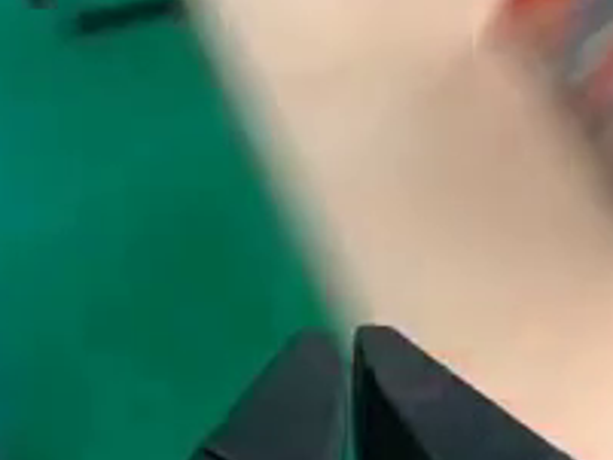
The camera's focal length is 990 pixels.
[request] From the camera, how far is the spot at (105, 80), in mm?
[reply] 388 millimeters
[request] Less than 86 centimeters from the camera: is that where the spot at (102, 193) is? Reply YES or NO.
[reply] YES
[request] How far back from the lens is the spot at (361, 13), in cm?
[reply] 22.2 centimeters
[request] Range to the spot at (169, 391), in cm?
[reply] 32.1 centimeters
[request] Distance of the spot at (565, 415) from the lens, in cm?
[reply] 17.4 centimeters
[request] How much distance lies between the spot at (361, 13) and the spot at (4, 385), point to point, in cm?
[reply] 17.3 centimeters
